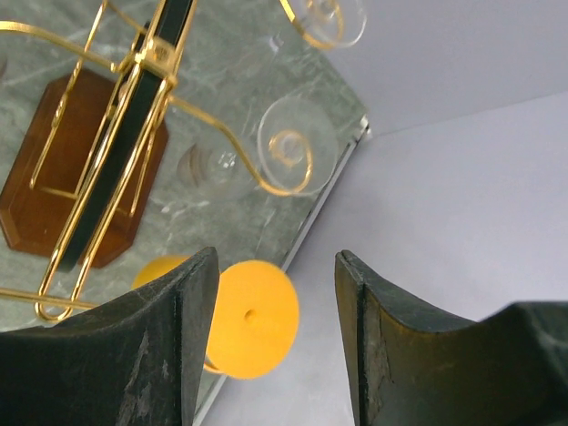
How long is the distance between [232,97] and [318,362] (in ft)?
1.27

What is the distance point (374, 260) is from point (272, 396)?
0.757 ft

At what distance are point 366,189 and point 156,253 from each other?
1.165 feet

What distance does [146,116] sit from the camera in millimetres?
184

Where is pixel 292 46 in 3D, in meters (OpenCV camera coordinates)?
(0.014, -0.276, 0.591)

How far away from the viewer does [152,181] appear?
455 millimetres

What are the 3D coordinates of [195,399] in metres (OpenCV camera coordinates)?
(-0.029, 0.061, 0.118)

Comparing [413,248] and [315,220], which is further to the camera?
[315,220]

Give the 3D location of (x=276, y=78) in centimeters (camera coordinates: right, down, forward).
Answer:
(-1.2, -21.5, 57.3)

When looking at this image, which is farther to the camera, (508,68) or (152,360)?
(508,68)

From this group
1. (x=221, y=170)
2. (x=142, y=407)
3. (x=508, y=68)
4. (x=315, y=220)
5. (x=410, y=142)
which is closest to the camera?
(x=142, y=407)

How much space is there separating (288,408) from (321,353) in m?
0.08

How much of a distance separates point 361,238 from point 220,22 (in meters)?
0.38

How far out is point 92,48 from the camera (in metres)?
0.42

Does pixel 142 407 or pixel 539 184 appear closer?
pixel 142 407

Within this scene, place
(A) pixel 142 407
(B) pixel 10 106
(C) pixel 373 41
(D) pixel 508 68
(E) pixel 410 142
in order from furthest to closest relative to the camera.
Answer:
(E) pixel 410 142, (C) pixel 373 41, (D) pixel 508 68, (B) pixel 10 106, (A) pixel 142 407

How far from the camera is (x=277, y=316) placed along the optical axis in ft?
0.82

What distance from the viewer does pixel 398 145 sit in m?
0.63

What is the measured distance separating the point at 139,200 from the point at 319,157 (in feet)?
0.89

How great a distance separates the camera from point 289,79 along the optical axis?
0.59m

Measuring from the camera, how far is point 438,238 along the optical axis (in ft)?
1.48

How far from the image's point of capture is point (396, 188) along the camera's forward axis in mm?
564

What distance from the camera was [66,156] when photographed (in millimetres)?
398
